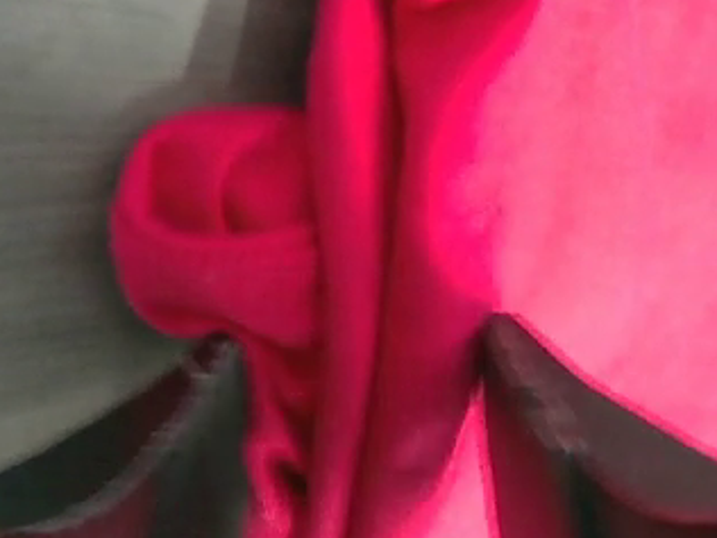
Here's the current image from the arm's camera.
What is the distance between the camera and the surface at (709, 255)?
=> It's roughly 22.1 cm from the lens.
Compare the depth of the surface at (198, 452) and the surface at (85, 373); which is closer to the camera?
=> The surface at (198, 452) is closest.
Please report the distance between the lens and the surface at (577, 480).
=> Close to 7.6 cm.
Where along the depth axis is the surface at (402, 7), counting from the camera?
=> It's about 12.6 cm away.
